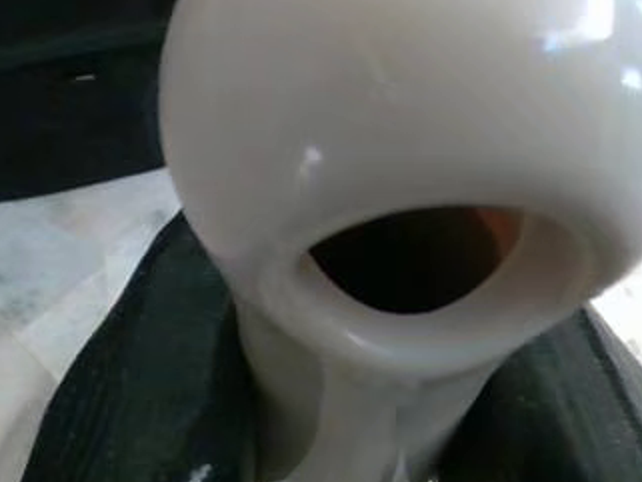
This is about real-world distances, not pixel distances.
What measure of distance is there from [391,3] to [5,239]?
97.0cm

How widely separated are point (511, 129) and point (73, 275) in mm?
913

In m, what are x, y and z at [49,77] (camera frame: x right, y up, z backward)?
(-0.285, 0.172, -0.820)

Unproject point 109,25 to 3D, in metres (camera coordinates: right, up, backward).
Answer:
(-0.219, 0.223, -0.806)

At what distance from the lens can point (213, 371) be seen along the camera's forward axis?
6.4 centimetres

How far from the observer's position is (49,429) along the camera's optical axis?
0.203 feet

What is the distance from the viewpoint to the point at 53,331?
0.881 metres

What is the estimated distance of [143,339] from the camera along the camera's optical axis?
6.6 cm

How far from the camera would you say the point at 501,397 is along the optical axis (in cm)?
6.8

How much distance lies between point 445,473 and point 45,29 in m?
0.819

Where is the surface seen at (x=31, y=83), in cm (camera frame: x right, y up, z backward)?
(-30.4, 16.6, -82.0)

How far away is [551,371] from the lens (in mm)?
67

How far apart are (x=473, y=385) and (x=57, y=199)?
0.971 m

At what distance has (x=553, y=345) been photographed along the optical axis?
70 millimetres

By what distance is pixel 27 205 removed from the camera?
97.0 centimetres

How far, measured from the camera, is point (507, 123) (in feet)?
0.177
